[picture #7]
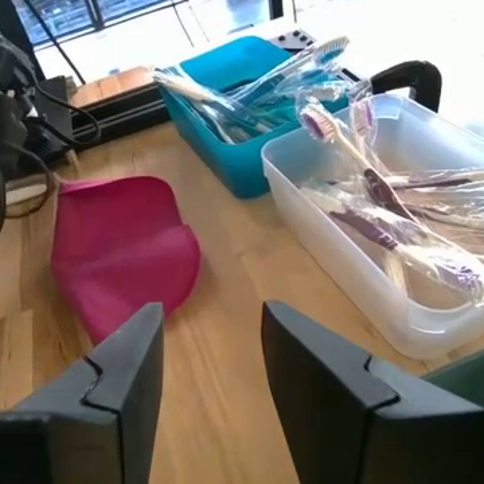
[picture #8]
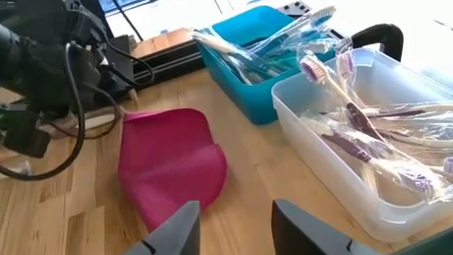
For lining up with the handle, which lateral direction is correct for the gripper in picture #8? Right
